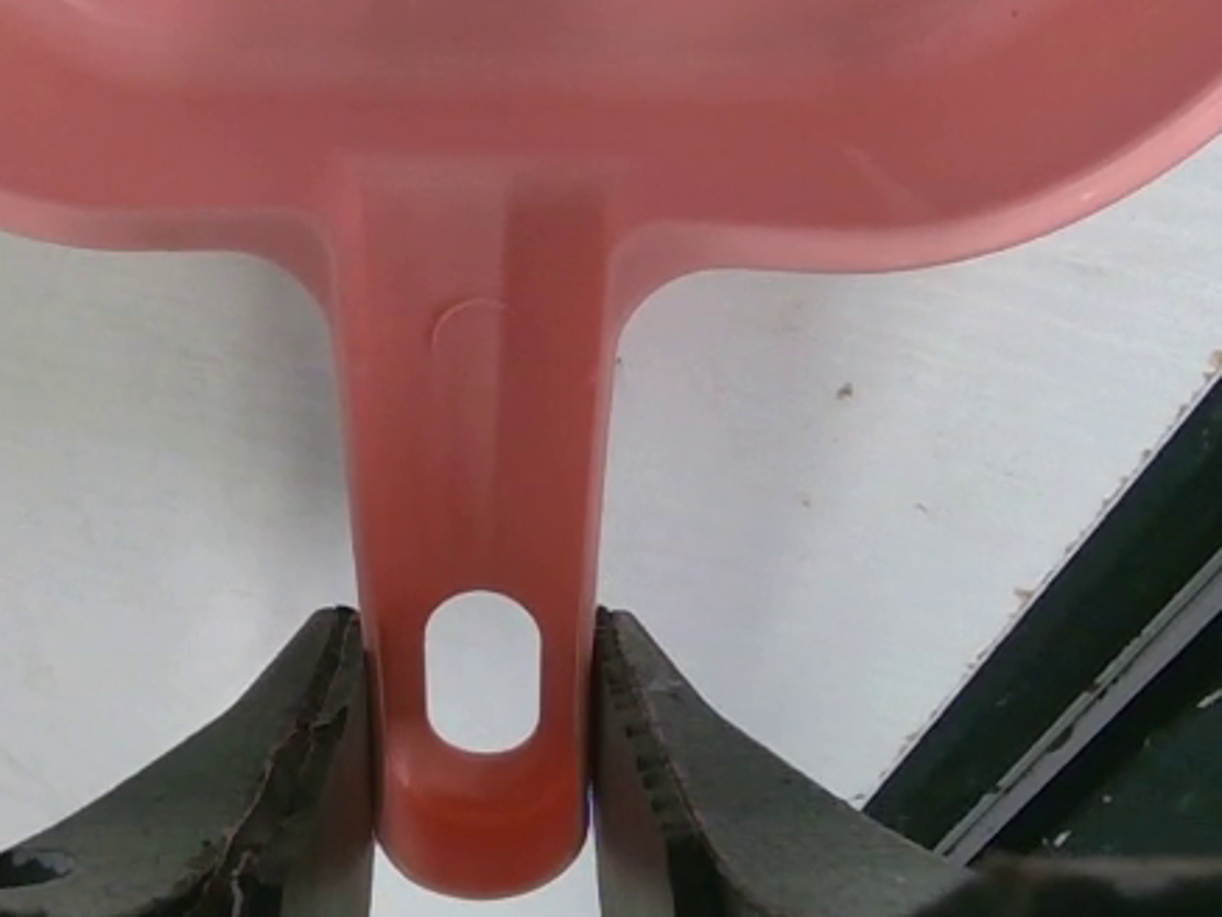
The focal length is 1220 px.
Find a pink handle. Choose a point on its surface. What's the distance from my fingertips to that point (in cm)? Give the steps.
Where the fingertips would meet: pixel (491, 638), depth ≈ 14.9 cm
Pink handle: pixel (473, 320), depth ≈ 11.3 cm
Forward = object depth − fingertip depth = 11.3 − 14.9 = -3.6 cm
Right of the fingertips ≈ -0.1 cm
Down from the fingertips ≈ -3.4 cm
Distance = √(forward² + right² + down²) = √((-3.6)² + (-0.1)² + (-3.4)²) = 5.0 cm
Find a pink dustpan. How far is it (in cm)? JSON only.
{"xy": [507, 54], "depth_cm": 12.7}
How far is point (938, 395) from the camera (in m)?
0.153
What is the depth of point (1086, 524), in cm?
16.4
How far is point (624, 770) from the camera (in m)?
0.097
